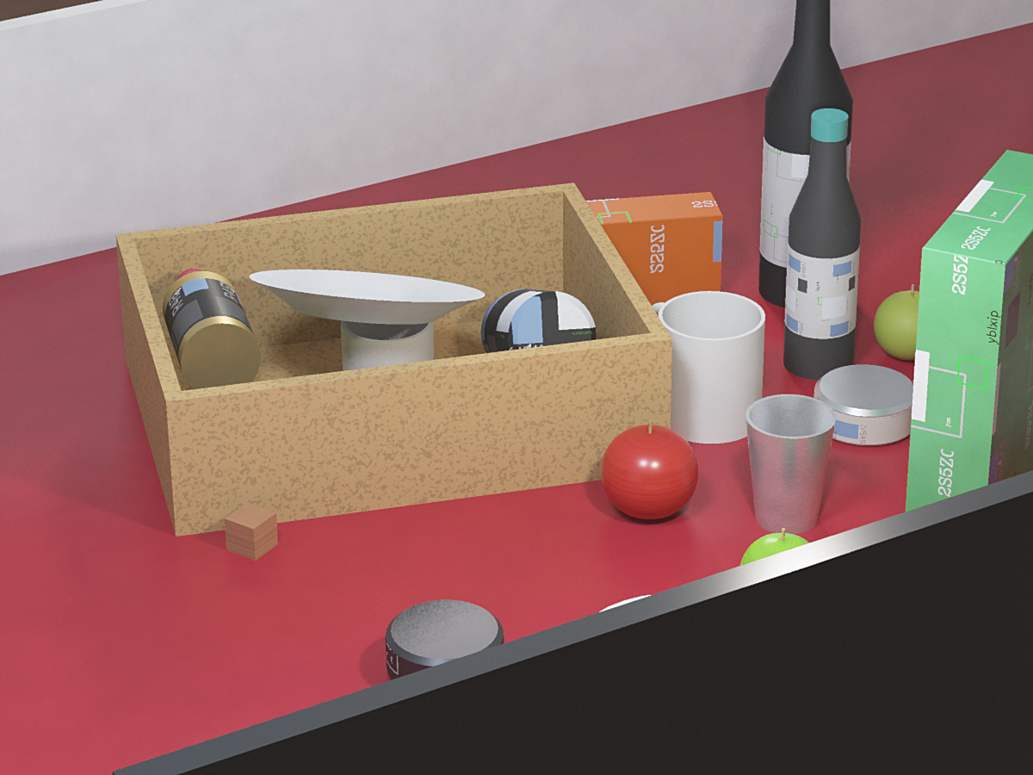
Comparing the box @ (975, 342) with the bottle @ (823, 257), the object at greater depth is the bottle.
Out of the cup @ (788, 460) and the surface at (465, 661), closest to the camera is the surface at (465, 661).
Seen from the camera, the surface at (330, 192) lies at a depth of 9.5 ft.
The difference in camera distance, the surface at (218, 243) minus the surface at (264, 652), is 1.2 ft.
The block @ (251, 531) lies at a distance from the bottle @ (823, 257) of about 1.8 ft.
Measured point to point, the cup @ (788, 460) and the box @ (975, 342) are 0.7 ft apart.
